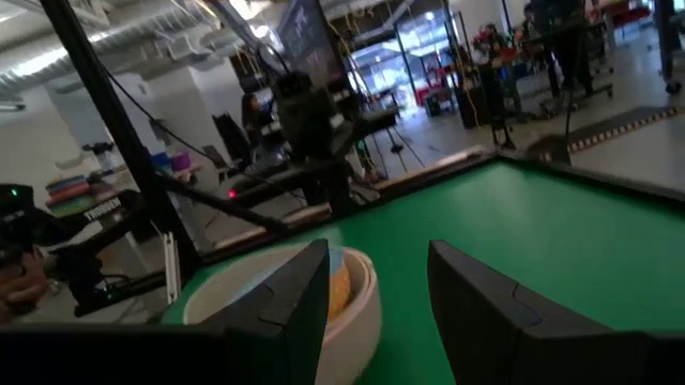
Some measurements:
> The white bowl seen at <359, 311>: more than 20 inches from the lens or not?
Nope
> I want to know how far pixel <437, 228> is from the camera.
Its depth is about 22.4 inches.
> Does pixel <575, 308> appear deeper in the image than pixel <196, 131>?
Nope
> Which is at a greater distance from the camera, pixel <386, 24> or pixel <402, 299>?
Pixel <386, 24> is the more distant one.
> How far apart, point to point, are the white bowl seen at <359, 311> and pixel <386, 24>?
They're about 200.0 inches apart.
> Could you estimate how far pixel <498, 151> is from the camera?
The depth is 30.8 inches.
